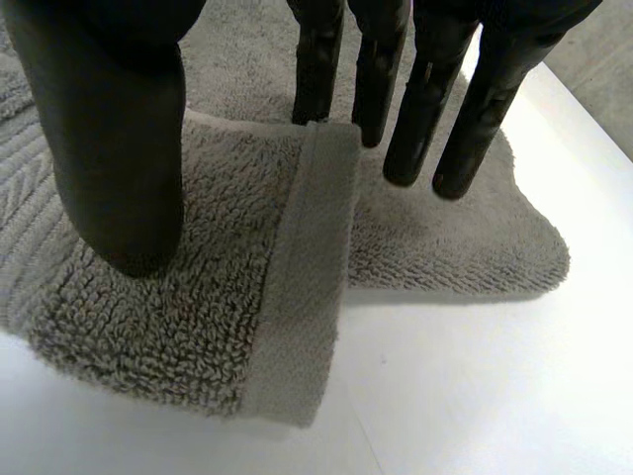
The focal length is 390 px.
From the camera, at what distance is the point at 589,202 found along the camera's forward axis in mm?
416

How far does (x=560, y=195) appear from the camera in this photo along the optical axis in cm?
40.6

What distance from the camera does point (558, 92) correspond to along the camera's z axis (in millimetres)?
521

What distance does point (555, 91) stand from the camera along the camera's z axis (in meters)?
0.520

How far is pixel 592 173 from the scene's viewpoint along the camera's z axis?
0.448 m

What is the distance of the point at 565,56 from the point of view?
21.03 inches

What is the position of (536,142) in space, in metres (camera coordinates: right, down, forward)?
(0.255, -0.104, 0.441)

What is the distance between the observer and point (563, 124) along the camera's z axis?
48.1 centimetres

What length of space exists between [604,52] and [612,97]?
58mm

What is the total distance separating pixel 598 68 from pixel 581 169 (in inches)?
6.74

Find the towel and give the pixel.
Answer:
(199,326)

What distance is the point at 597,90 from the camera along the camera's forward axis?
1.678 feet

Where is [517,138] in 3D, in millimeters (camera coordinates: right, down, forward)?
(229, -108, 434)
